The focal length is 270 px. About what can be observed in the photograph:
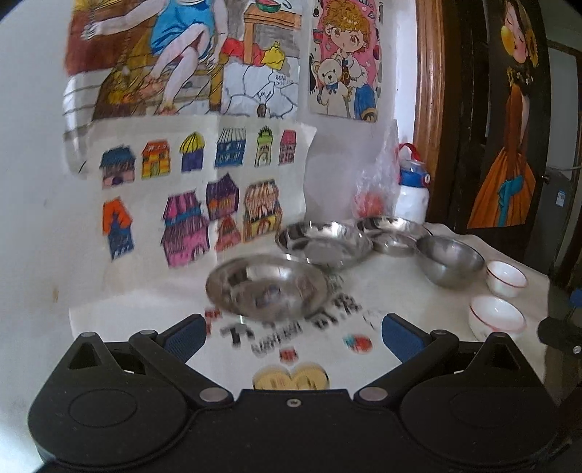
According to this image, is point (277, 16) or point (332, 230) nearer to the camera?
point (277, 16)

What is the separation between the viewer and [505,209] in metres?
0.94

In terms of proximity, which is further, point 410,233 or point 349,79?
point 410,233

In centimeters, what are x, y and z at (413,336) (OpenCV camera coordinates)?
(5.1, 3.6, 10.3)

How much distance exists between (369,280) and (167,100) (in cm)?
39.1

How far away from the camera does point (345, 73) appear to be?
1.588 ft

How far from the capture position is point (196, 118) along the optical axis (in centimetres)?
32.6

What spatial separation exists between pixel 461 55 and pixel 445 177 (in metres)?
0.42

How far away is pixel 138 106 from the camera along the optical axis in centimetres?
26.6

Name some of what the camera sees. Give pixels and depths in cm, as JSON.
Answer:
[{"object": "table", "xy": [393, 291], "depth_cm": 38.2}]

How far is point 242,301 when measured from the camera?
34.2cm

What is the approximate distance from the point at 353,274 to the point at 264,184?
21.2 cm

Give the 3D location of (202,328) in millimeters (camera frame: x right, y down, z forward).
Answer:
(-45, 38, 125)

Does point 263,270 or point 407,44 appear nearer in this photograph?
point 263,270

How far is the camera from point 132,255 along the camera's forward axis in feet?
1.09

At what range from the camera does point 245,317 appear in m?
0.32

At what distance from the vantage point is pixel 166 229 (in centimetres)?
35.9

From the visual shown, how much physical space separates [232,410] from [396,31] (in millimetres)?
870
